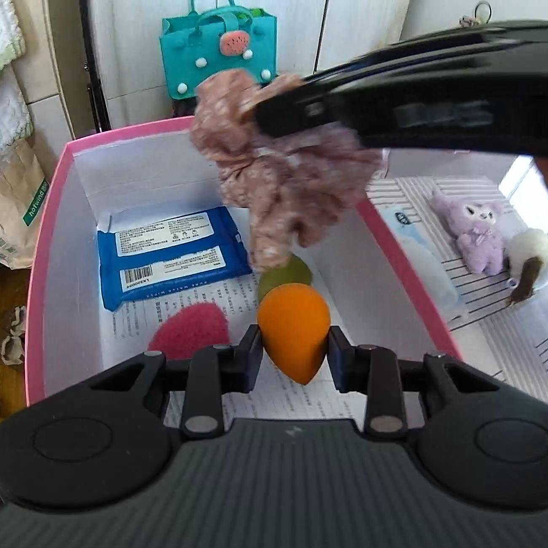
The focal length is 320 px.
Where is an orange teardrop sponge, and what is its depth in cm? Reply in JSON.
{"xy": [293, 331], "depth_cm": 13.0}
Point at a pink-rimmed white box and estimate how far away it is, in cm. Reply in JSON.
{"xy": [58, 177], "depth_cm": 17.3}
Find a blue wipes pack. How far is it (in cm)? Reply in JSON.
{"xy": [170, 257], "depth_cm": 25.5}
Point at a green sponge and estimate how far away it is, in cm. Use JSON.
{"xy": [296, 270], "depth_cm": 23.7}
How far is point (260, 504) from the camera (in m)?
0.038
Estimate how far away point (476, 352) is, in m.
0.259
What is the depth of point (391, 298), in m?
0.185
